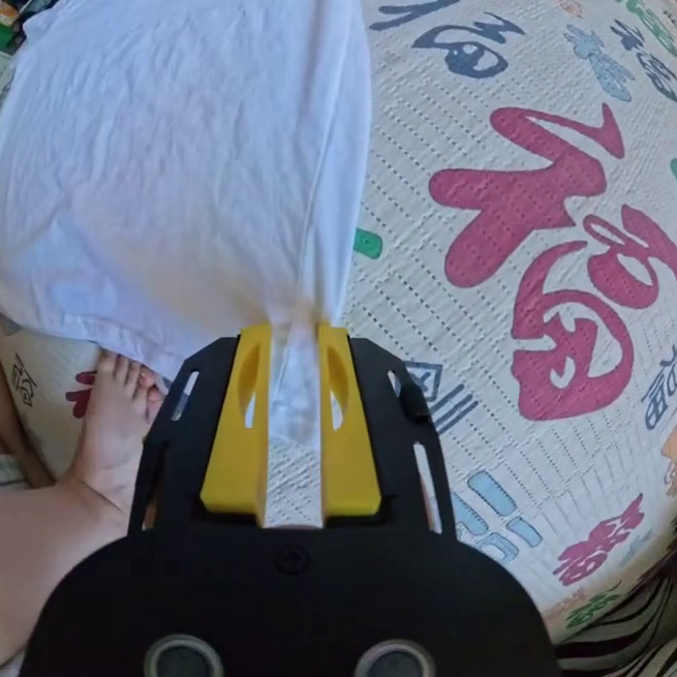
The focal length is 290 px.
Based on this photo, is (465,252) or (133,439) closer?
(465,252)

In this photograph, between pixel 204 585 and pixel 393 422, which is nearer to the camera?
pixel 204 585

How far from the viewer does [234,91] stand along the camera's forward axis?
130 mm

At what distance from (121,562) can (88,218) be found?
0.228 metres

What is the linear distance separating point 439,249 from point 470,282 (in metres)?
0.023

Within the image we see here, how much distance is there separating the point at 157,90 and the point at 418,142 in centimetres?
17.8

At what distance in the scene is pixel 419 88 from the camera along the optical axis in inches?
4.96

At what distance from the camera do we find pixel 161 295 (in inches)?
6.37

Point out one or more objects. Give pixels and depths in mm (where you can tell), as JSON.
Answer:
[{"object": "quilt", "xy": [554, 174]}, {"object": "shirt", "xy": [183, 112], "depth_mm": 134}]

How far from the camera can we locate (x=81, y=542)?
13.8cm

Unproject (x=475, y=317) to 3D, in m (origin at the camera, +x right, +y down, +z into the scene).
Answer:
(0.073, -0.011, 0.145)

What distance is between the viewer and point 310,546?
47mm

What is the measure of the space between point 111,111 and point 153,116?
0.051 meters

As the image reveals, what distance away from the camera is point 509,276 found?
0.140m

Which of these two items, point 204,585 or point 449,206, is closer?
point 204,585

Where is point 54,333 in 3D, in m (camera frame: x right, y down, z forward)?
(-0.255, -0.004, 0.181)

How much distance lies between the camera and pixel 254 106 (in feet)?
0.434

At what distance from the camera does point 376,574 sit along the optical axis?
4.3 centimetres
